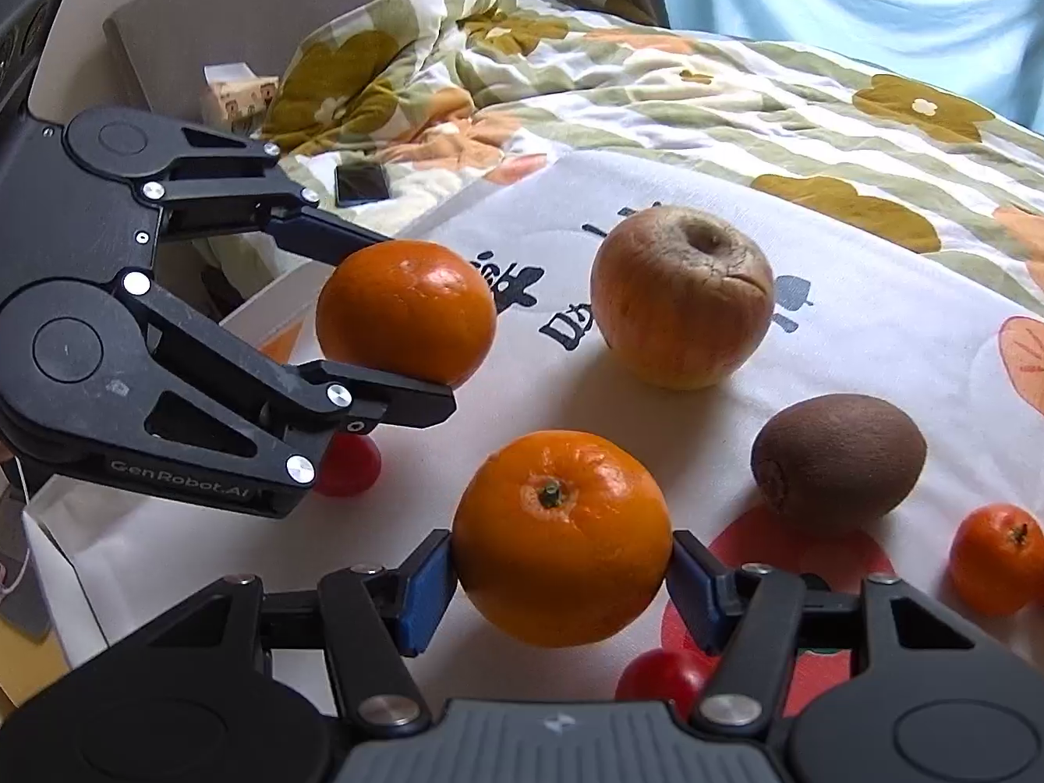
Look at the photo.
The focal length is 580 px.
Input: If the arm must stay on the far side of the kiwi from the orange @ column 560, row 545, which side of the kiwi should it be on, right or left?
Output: Right.
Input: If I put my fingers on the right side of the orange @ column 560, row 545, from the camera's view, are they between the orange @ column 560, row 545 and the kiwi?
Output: Yes.
